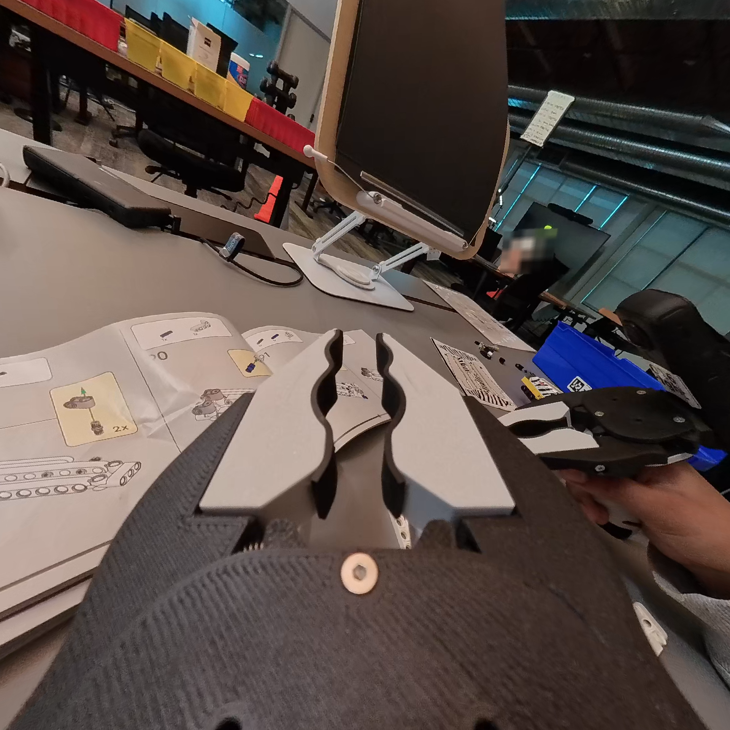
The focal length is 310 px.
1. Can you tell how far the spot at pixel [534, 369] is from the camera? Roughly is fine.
66 centimetres.
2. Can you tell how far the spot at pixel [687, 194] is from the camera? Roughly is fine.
479 centimetres.
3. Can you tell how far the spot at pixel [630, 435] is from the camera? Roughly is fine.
20 centimetres.
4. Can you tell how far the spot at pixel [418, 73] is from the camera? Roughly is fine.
37 centimetres.
